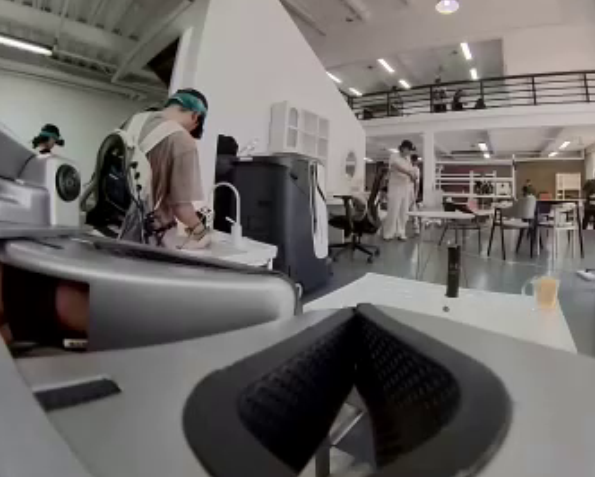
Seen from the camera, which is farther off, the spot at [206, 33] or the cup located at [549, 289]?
The spot at [206, 33] lies farther out.

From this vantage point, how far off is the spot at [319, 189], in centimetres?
Somewhere near 212.2 centimetres.

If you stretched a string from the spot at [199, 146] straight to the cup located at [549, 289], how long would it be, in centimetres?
198.8 centimetres or so.

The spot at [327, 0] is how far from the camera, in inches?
The spot at [327, 0] sits about 213.9 inches away.

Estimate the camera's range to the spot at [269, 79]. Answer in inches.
Around 121.5 inches.

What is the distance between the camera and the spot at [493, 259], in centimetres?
The spot at [493, 259] sits about 273.8 centimetres away.

